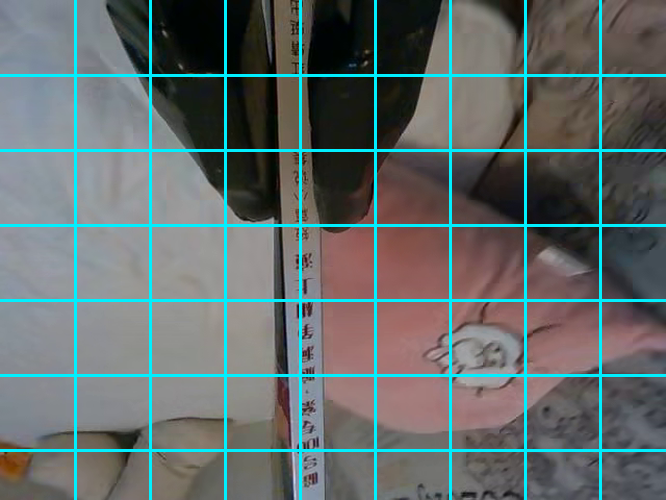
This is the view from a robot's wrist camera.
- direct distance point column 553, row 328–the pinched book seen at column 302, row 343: 29.1 centimetres.
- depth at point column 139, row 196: 35.5 centimetres.
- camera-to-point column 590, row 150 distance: 33.3 centimetres.
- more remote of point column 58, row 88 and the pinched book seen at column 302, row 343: Point column 58, row 88.
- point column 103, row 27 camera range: 25.1 centimetres.
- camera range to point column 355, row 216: 8.6 centimetres.
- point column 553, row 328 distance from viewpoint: 31.8 centimetres.
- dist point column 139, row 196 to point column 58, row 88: 10.4 centimetres.
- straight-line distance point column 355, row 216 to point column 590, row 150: 32.7 centimetres.
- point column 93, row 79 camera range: 27.1 centimetres.
